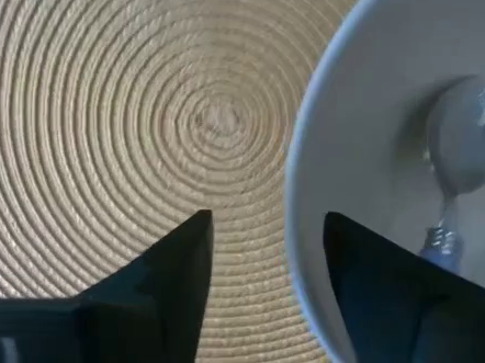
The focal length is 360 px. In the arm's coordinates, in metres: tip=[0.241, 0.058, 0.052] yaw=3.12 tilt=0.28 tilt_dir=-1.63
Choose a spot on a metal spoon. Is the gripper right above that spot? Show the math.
Metal spoon: at (460, 149)
Where the gripper would land: (263, 200)
Gap right in the picture ≈ 0.089 m
Gap up in the picture ≈ 0.024 m
Picture right, in the arm's axes = (cos(yaw), sin(yaw)) = (cos(3.12), sin(3.12)) = (-1.000, 0.022)
Picture up, in the arm's axes = (-sin(yaw), cos(yaw)) = (-0.022, -1.000)
Move = gap right × picture right + gap up × picture up = 0.089 × (-1.000, 0.022) + 0.024 × (-0.022, -1.000) = (-0.090, -0.022) m
Goal = tip + move = (0.241, 0.058) + (-0.090, -0.022) = (0.151, 0.036) m
Distance to move = √((-0.090)² + (-0.022)²) = 0.093 m
Lined up (within 0.02 m)? 0.093 ≥ 0.02, so no
